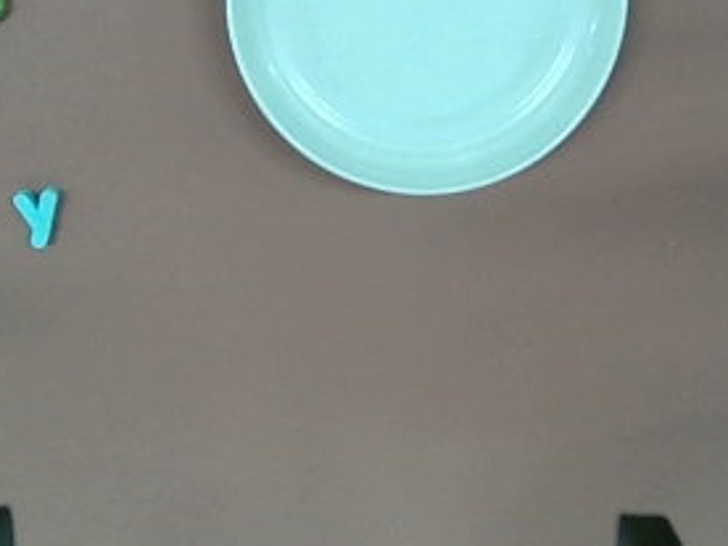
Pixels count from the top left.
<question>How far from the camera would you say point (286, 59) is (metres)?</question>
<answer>Roughly 0.520 m from the viewpoint.</answer>
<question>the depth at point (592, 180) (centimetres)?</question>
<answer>Depth: 55.8 cm.</answer>
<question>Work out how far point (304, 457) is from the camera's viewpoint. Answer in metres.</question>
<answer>It's roughly 0.631 m from the lens.</answer>
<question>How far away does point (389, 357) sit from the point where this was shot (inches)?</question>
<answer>Somewhere near 23.7 in.</answer>
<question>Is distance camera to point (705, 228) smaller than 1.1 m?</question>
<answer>Yes</answer>
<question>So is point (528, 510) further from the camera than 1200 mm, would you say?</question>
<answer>No</answer>
